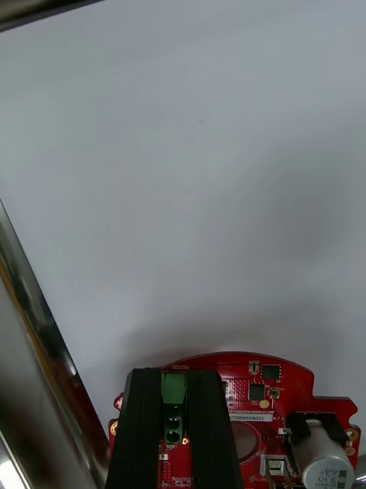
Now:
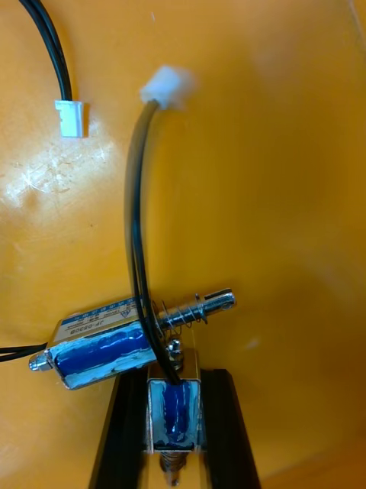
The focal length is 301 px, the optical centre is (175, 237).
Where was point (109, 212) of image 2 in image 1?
out of view
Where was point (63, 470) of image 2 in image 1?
out of view
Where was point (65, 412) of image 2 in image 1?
out of view
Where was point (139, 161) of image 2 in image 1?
out of view
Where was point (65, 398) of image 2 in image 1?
out of view
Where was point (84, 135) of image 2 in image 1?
out of view
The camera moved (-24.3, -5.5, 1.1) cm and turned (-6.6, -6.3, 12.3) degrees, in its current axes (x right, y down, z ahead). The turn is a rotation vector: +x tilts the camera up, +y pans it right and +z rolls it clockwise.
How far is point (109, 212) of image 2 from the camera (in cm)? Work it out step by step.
Match in image 1: out of view, so can't triangulate
Estimated depth ≈ 8.3 cm
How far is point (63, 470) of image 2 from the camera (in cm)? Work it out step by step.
Match in image 1: out of view, so can't triangulate
Estimated depth ≈ 11.2 cm
